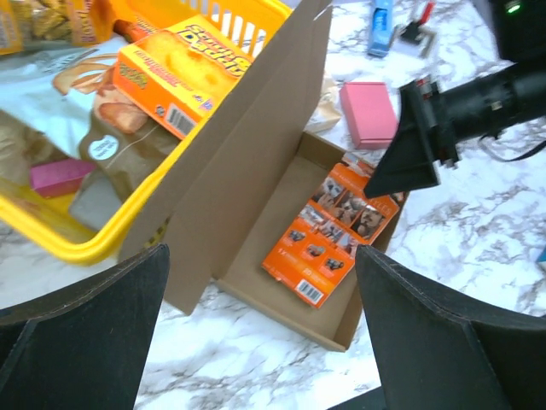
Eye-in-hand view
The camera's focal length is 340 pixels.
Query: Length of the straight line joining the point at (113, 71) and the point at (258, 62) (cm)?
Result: 17.6 cm
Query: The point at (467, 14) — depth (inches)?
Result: The depth is 30.8 in.
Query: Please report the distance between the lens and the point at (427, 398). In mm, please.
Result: I'd estimate 80 mm.
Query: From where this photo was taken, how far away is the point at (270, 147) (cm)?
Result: Estimated at 39.8 cm.
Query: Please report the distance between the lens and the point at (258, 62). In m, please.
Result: Approximately 0.261 m.
